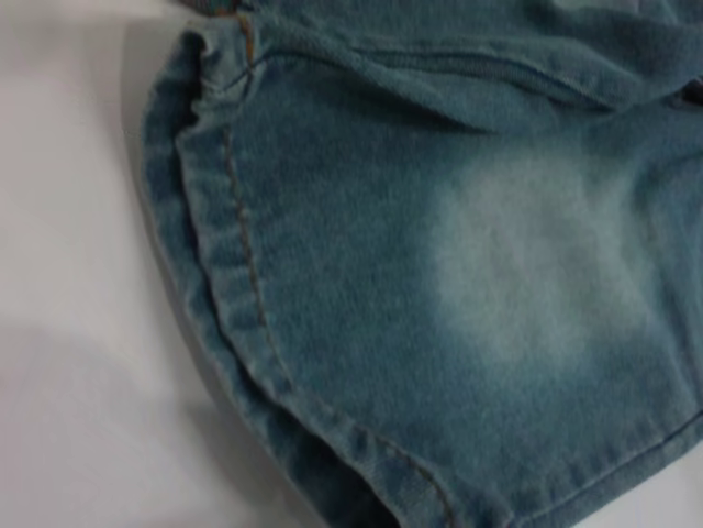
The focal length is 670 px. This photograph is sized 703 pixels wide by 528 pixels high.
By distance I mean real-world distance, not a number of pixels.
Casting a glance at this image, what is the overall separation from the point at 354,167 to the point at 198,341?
7.4 centimetres

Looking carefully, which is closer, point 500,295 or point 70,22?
point 70,22

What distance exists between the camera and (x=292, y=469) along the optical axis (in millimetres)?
182

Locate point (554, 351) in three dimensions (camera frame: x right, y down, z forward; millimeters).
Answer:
(84, 34, 268)

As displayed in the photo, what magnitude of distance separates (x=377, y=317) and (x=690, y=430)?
206 mm

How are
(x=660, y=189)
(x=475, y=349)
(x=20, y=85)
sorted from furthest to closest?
(x=660, y=189) > (x=475, y=349) > (x=20, y=85)

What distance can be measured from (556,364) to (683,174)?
151 mm

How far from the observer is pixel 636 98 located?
0.269m

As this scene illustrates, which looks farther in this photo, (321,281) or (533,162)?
(533,162)

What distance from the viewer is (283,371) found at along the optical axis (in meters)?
0.184

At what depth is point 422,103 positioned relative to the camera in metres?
0.197

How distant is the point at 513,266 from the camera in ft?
0.845

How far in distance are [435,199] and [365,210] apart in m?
0.034

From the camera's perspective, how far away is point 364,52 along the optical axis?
21.5 cm

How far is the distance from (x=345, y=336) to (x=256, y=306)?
3.2 centimetres

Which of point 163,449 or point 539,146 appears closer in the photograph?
point 163,449

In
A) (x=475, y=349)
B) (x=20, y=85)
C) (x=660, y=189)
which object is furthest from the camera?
(x=660, y=189)

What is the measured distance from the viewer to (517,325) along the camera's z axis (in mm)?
255

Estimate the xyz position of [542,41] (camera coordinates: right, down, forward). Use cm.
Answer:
(7.2, -8.2, 24.6)

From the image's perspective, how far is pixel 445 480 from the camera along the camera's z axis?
8.65 inches

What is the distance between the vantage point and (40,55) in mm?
157

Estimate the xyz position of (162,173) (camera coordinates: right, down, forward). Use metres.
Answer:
(-0.045, -0.023, 0.167)

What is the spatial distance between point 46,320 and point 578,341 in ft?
0.686
